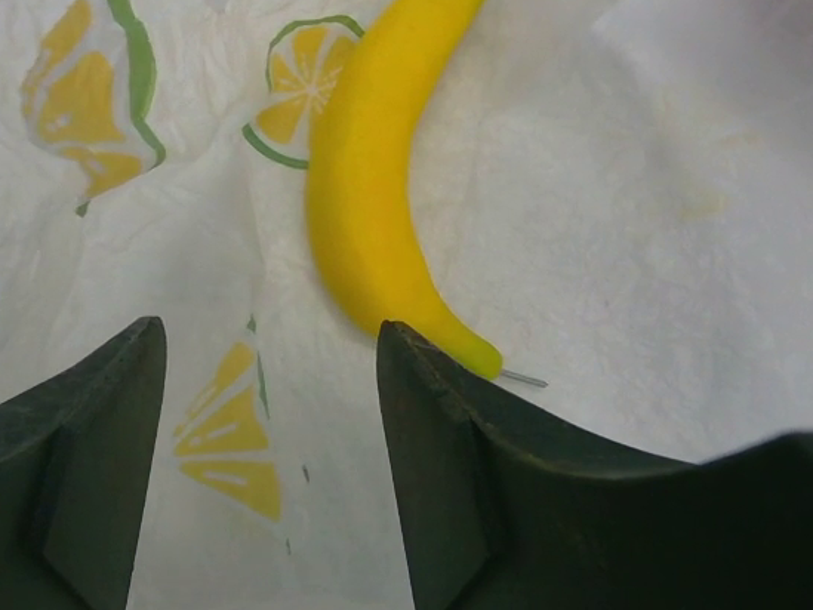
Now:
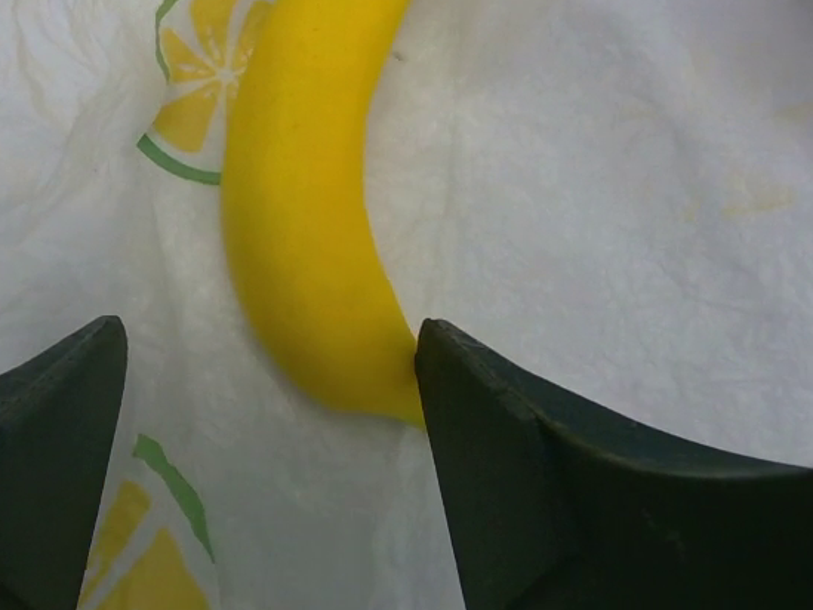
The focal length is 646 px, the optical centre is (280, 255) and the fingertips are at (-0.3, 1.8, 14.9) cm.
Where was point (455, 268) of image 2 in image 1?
[469, 242]
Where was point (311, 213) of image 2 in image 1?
[365, 191]
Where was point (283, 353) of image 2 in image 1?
[339, 290]
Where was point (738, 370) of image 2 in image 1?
[676, 331]
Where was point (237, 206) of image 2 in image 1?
[316, 189]
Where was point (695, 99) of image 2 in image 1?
[663, 127]
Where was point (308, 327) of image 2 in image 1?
[358, 270]
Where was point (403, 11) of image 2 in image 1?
[446, 59]
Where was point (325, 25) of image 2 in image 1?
[383, 63]
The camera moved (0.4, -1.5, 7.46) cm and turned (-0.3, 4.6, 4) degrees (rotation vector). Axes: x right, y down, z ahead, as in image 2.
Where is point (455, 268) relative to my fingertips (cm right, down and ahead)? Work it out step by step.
Match in image 1: (469, 242)
Lens distortion: small
Without the rotation = (469, 242) rotated by (0.3, -4.6, -4) degrees = (412, 228)
Shift in x = 412 - 455 = -43 px
Pixels from centre = 412 - 280 = 132 px
Depth = (focal length · move right - pixels from centre · move ahead) / shift = (646 · 0.4 - 132 · 7.46) / (-43) = (258.4 - 984.72) / (-43) = -726.32 / (-43) = 16.9 cm
Right of the camera = (x - centre x) · depth / focal length = (455 - 280) · 16.9 / 646 = 4.6 cm
Down from the camera = (y - centre y) · depth / focal length = (268 - 255) · 16.9 / 646 = 0.3 cm
Offset = (right, down, depth) - fingertips = (4.6, 0.3, 16.9) - (-0.3, 1.8, 14.9) = (4.9, -1.5, 2.0) cm
Is that point where the fingertips would close? no
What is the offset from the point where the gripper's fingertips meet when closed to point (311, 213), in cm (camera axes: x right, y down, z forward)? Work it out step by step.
Match in image 1: (365, 191)
Lens distortion: small
Without the rotation = (365, 191) rotated by (0.3, -4.6, -4) degrees = (308, 184)
Shift in y = 184 - 213 = -29 px
Pixels from centre = 184 - 255 = -71 px
Depth = (focal length · move down - pixels from centre · move ahead) / shift = (646 · (-1.5) - (-71) · 7.46) / (-29) = (-969 - (-529.66)) / (-29) = -439.34 / (-29) = 15.1 cm
Right of the camera = (x - centre x) · depth / focal length = (311 - 280) · 15.1 / 646 = 0.7 cm
Down from the camera = (y - centre y) · depth / focal length = (213 - 255) · 15.1 / 646 = -1.0 cm
Offset = (right, down, depth) - fingertips = (0.7, -1.0, 15.1) - (-0.3, 1.8, 14.9) = (1.0, -2.8, 0.2) cm
Is that point where the fingertips would close? no
